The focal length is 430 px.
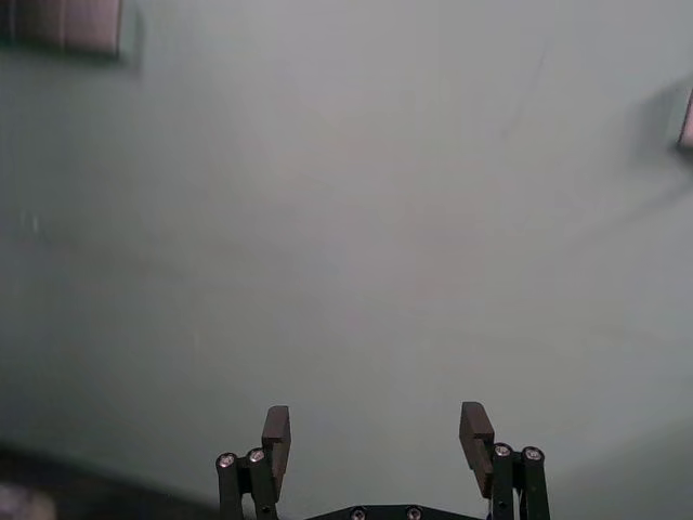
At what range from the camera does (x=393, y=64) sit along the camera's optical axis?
0.616m

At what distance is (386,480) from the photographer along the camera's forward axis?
0.698 meters

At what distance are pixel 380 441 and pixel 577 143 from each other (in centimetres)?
53.7

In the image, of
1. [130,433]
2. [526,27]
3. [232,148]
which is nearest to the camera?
[526,27]

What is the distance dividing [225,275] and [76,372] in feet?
1.113

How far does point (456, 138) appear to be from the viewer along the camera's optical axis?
0.614 metres

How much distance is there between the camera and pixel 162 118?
2.225 ft

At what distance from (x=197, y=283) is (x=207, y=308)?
0.044m

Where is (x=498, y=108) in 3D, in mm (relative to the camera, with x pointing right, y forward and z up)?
(216, 599, 215)

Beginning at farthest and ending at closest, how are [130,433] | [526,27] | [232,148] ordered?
[130,433], [232,148], [526,27]

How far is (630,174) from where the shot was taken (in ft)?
1.889

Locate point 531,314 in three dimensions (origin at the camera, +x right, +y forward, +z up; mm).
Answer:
(272, 625, -79)

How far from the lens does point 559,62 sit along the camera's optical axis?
0.578 meters

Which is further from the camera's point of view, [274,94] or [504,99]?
[274,94]

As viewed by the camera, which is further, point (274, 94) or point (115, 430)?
point (115, 430)

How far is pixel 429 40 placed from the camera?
605mm

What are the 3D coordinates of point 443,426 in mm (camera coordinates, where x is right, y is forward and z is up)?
(154, 670, -260)

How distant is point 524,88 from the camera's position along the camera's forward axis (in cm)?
59.0

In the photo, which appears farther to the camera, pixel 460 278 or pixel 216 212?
pixel 216 212

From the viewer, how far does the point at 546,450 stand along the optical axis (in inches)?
25.32

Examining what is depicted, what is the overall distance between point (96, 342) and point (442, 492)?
25.11 inches

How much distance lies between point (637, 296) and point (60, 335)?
36.74 inches

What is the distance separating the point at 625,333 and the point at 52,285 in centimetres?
92.6
